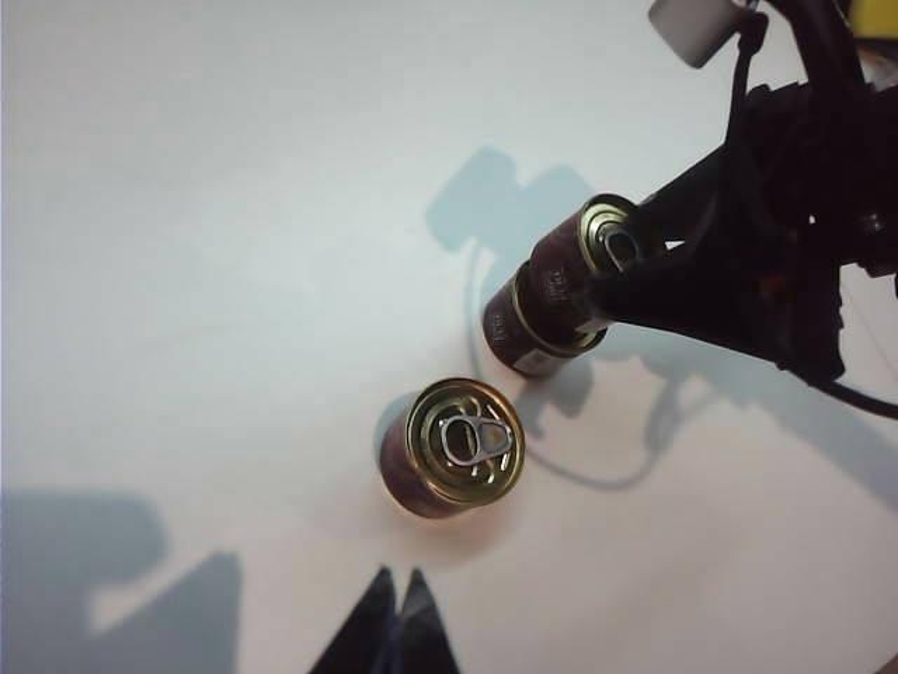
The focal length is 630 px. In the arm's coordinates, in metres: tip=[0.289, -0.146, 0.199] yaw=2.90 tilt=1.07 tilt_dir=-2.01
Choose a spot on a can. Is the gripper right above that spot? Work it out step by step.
Can: pixel (453, 448)
Spot straight below the gripper: (270, 660)
Offset right in the image ≈ 0.054 m
Offset up in the image ≈ 0.076 m
Image right, in the arm's axes = (cos(yaw), sin(yaw)) = (cos(2.90), sin(2.90)) = (-0.971, 0.239)
Image up, in the arm's axes = (-sin(yaw), cos(yaw)) = (-0.239, -0.971)
Move = offset right × image right + offset up × image up = 0.054 × (-0.971, 0.239) + 0.076 × (-0.239, -0.971) = (-0.071, -0.061) m
Goal = tip + move = (0.289, -0.146) + (-0.071, -0.061) = (0.218, -0.207) m
Length of the move = √((-0.071)² + (-0.061)²) = 0.094 m
Lined up (within 0.02 m)? 0.094 ≥ 0.02, so no
